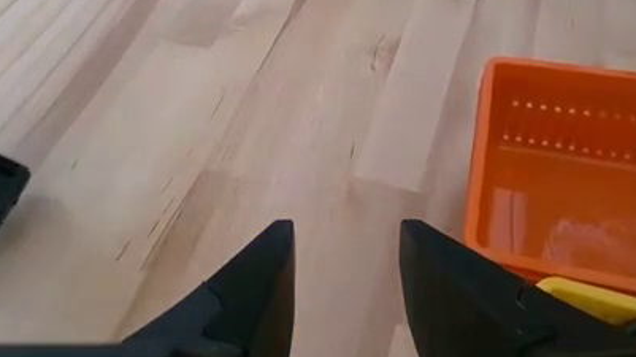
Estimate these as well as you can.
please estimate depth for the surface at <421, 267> 91 millimetres
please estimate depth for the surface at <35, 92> 381 millimetres
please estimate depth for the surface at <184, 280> 285 millimetres
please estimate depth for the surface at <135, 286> 285 millimetres
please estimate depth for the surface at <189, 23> 411 millimetres
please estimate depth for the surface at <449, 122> 332 millimetres
